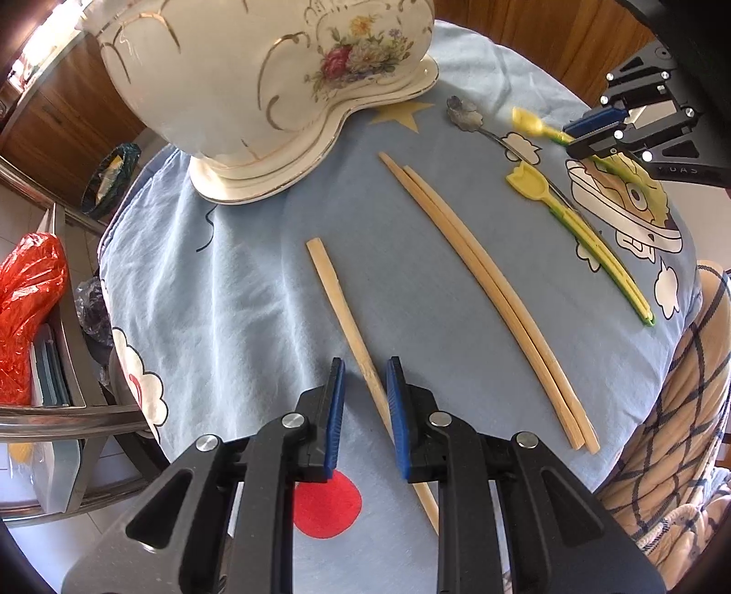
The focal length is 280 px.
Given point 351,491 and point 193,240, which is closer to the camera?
point 351,491

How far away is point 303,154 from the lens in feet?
0.429

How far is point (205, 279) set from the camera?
13.7 centimetres

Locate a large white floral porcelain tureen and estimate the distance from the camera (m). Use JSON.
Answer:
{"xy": [256, 82], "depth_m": 0.073}

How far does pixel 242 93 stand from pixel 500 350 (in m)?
0.154

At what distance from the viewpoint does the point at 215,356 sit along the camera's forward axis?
0.127 m

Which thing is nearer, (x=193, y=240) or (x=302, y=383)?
(x=302, y=383)

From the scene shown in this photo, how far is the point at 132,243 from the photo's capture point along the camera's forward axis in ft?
0.473

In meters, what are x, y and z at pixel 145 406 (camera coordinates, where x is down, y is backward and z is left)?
(0.067, -0.128, 0.135)

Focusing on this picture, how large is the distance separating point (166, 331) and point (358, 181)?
13.9 centimetres

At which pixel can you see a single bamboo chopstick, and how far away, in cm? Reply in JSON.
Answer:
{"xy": [341, 306], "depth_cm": 12.9}

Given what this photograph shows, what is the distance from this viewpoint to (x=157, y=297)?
135 millimetres

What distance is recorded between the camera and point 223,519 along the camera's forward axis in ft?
0.161

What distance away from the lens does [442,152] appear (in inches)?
5.83

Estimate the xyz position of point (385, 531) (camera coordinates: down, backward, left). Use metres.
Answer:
(0.115, -0.104, -0.012)

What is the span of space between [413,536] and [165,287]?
0.192 metres

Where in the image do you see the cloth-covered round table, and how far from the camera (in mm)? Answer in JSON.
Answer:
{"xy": [238, 283], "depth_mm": 133}

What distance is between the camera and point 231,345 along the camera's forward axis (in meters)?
0.124

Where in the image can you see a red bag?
(28,302)

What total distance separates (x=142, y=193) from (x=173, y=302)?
0.105 m
